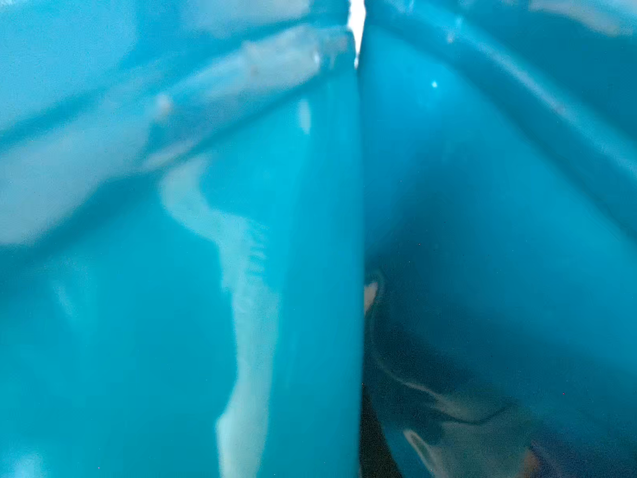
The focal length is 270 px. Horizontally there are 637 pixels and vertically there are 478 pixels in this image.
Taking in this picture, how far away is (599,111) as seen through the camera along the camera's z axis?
0.155 feet

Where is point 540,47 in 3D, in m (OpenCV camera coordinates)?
(0.045, -0.036, 0.051)

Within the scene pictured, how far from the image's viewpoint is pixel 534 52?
0.05m

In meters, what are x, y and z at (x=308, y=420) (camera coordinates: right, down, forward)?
(-0.002, 0.038, 0.060)

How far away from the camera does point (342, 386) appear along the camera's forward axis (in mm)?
67

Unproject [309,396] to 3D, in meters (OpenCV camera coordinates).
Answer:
(-0.002, 0.032, 0.059)

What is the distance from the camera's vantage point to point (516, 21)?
0.174ft

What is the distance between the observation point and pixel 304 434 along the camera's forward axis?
2.34 inches

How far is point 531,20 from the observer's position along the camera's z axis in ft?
0.17

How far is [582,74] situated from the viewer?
0.05 metres

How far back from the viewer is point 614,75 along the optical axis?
1.80 inches

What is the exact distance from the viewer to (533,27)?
5.1 cm
